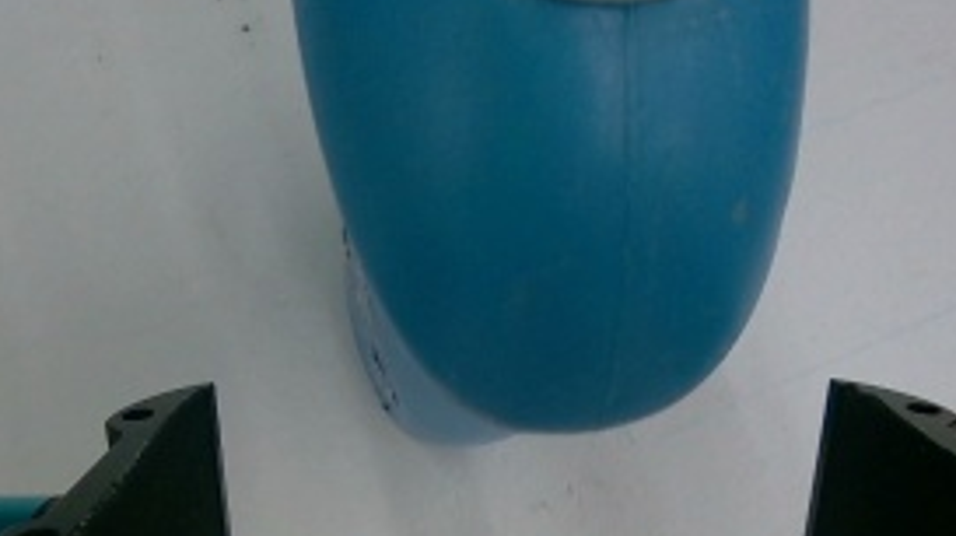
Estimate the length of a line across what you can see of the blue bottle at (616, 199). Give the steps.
True size ~ 4.5 cm
Edge pixels: (337, 199), (786, 199)
Apparent size = 786 - 337 = 449 px
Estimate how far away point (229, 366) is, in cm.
22.6
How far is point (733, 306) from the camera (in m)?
0.078
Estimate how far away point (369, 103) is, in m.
0.067
